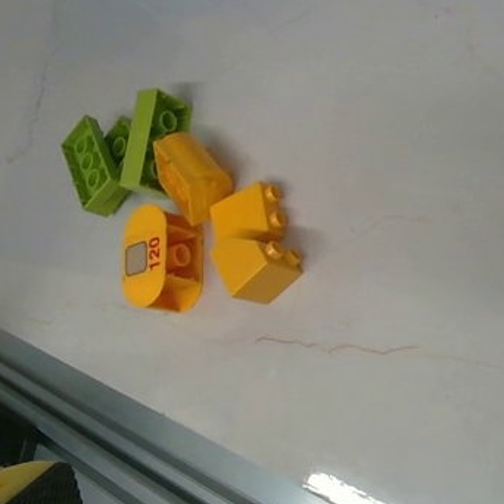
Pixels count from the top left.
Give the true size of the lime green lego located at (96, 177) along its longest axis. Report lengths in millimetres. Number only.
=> 65
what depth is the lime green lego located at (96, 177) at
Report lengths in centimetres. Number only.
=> 38.5
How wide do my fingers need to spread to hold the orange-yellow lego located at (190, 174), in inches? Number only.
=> 2.0
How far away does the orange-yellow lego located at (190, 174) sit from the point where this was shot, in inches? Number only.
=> 13.0
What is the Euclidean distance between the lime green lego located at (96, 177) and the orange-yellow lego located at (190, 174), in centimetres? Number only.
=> 9.3
